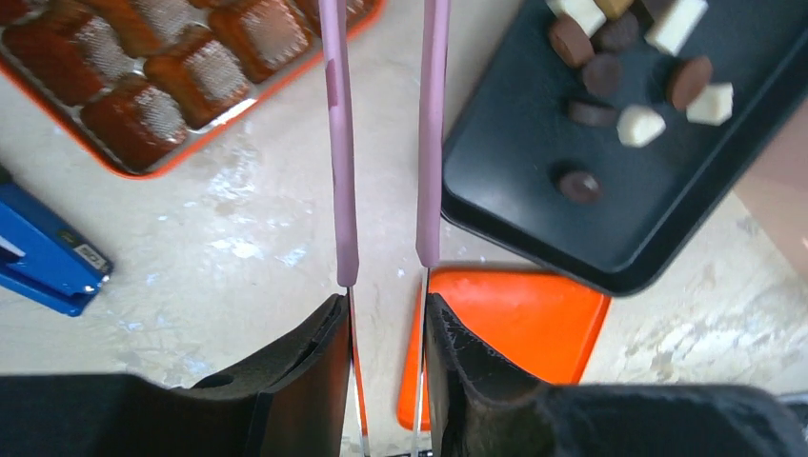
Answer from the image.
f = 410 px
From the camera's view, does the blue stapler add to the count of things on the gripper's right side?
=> no
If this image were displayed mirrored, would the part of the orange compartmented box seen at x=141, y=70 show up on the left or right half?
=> right
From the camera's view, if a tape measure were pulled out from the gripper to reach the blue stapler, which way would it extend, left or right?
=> left
